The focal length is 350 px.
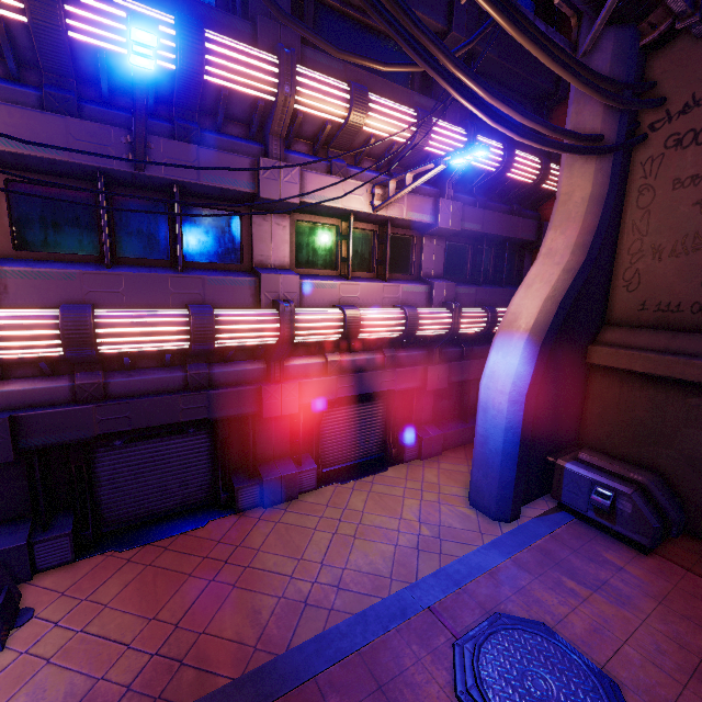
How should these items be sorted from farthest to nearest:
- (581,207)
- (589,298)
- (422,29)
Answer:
(589,298)
(581,207)
(422,29)

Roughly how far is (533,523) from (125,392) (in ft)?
30.2

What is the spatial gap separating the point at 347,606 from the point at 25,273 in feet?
24.5

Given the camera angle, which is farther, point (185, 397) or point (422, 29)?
point (185, 397)

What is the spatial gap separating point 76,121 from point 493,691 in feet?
33.5

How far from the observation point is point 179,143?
249 inches

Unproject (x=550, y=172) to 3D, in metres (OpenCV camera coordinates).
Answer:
(6.28, -5.63, 11.08)

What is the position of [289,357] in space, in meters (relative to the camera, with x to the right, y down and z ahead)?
(-1.50, 0.15, 8.48)

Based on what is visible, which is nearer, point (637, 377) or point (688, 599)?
point (688, 599)

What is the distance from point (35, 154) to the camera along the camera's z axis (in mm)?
5371

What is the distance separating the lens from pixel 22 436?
5848 mm

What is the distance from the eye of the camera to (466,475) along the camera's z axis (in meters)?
10.1

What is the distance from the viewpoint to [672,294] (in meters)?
8.20

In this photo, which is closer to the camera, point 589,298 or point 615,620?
point 615,620

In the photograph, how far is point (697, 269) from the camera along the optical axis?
7820 mm

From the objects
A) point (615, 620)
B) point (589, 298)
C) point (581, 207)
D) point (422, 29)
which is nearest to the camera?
point (422, 29)

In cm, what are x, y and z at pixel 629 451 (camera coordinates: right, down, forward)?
(695, 251, 877)

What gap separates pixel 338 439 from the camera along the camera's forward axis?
9.98 meters

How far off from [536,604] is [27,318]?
9372mm

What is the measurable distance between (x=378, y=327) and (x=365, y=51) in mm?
6797

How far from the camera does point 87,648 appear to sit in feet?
16.5

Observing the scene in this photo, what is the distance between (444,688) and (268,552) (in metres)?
3.72

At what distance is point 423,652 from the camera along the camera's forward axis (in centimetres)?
514
